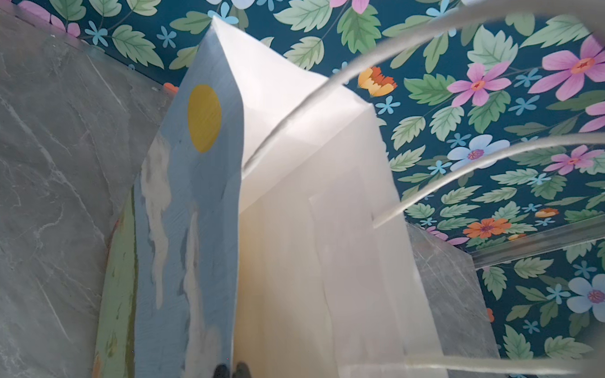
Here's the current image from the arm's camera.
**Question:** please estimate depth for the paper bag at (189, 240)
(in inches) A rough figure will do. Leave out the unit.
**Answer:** 5

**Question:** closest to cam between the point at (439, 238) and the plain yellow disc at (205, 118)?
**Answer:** plain yellow disc at (205, 118)

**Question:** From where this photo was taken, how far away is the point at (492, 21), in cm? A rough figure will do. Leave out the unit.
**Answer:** 44

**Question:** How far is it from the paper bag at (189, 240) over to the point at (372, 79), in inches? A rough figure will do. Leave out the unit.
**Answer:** 17

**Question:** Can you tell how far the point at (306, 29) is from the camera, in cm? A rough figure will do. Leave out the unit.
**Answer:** 42

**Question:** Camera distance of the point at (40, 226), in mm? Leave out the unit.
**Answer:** 255

